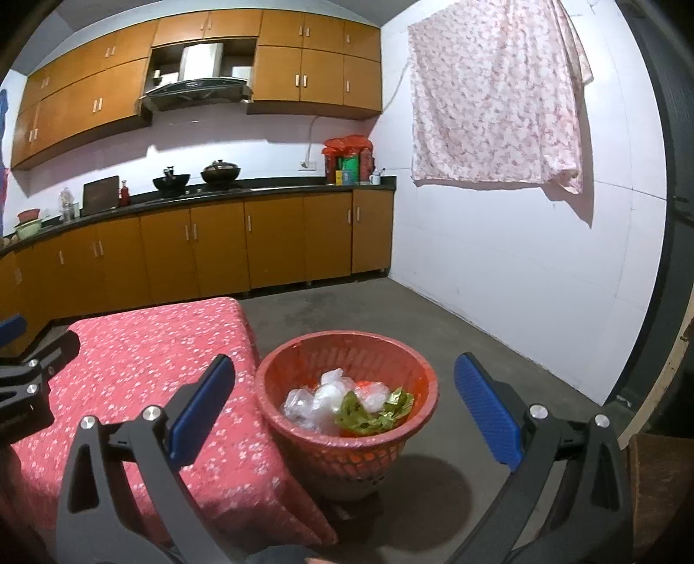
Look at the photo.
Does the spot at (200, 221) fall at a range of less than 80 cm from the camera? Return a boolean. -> false
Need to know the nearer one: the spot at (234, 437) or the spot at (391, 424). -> the spot at (234, 437)
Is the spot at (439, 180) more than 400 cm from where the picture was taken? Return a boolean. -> false
